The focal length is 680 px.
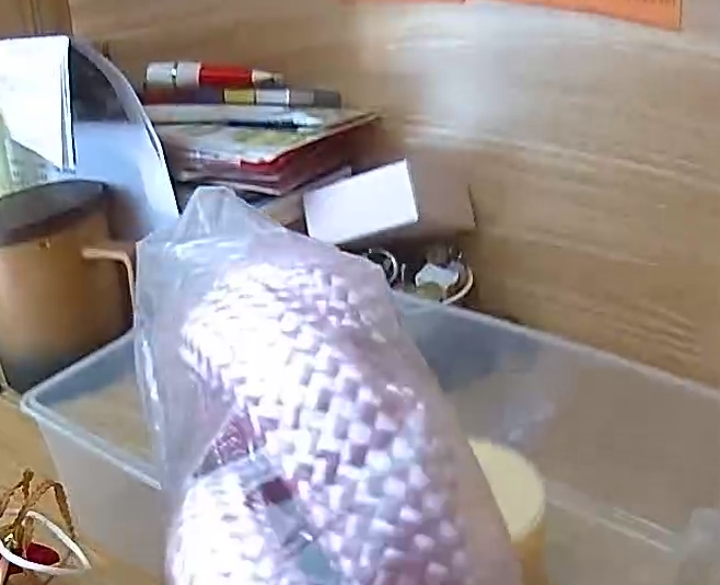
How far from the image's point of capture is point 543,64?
1.165 feet

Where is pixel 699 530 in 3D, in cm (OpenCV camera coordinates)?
(14.8, 9.3, 25.2)

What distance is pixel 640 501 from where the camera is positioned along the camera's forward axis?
0.891 ft

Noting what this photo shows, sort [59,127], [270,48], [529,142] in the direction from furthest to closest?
[270,48] → [529,142] → [59,127]

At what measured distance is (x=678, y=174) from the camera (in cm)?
33.4

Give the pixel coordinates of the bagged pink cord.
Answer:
(335, 526)

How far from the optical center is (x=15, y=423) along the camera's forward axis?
0.360 meters

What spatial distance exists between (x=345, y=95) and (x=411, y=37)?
6.2 cm

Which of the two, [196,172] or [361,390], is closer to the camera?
[361,390]

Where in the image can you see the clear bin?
(652, 438)

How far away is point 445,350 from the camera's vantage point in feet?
1.019

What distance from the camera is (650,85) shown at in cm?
32.6

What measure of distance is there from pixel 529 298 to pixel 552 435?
5.26 inches

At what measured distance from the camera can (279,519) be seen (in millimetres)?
67

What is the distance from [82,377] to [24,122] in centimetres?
17.9

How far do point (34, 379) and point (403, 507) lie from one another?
36.5cm

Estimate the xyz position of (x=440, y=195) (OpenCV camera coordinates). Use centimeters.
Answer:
(4.4, -5.5, 37.4)

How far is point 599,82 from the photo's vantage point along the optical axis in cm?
34.1

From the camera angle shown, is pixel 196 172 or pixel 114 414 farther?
pixel 196 172
